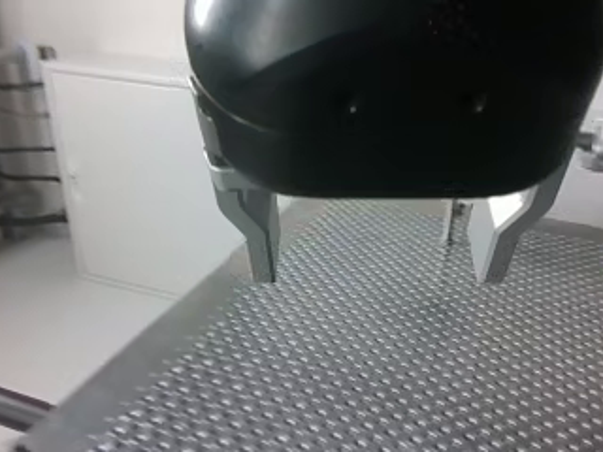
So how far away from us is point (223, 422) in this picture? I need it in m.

~0.465 m

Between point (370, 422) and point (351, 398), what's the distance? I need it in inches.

~1.3 in

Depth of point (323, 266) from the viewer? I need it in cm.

~71.4 cm

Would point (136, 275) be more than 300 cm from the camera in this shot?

no

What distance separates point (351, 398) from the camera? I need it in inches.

~19.4 in

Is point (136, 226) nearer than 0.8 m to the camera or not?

no

